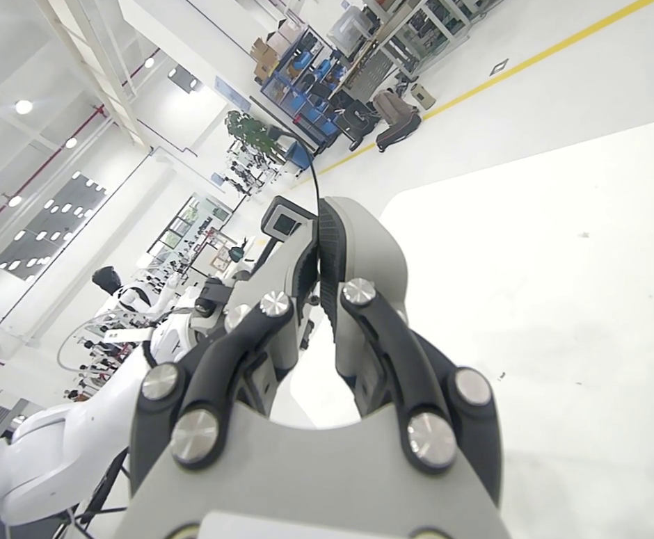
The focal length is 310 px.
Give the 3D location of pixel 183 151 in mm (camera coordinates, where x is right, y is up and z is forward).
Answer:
(-3258, 2689, 6522)

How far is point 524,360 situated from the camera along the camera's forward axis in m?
0.395

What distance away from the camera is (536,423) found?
14.13 inches

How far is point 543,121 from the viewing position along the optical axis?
1501 millimetres

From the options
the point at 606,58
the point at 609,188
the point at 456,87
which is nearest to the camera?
the point at 609,188

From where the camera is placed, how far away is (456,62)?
275.2 cm

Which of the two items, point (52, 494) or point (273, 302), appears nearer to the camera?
point (273, 302)

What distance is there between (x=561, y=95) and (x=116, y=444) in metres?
2.128

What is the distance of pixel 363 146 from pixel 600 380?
3.706 meters

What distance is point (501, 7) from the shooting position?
8.383ft

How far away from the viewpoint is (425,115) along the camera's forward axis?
265.5cm

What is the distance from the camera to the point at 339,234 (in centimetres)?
10.5

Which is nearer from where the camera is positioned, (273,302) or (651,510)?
(273,302)

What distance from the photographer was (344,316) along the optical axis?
0.090 meters

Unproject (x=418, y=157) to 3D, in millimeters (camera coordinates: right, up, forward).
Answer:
(723, 898, 2362)

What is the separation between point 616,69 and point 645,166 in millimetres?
1509

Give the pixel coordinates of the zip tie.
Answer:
(314, 180)

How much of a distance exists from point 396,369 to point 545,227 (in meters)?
0.492
